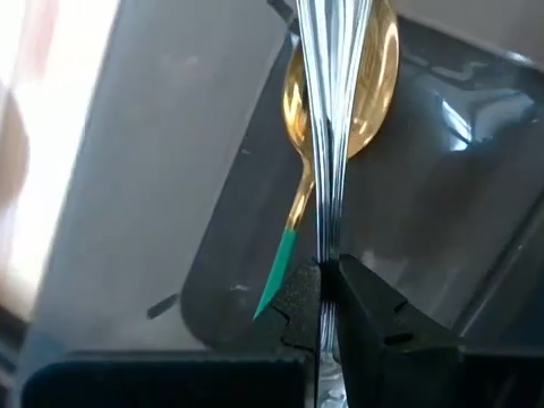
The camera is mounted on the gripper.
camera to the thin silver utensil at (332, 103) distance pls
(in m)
0.096
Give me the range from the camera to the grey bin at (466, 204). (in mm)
146
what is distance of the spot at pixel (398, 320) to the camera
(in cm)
6.6
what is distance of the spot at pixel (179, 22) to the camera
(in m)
0.174
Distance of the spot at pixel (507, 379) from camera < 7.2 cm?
yes
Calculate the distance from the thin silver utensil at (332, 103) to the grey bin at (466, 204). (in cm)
8.5
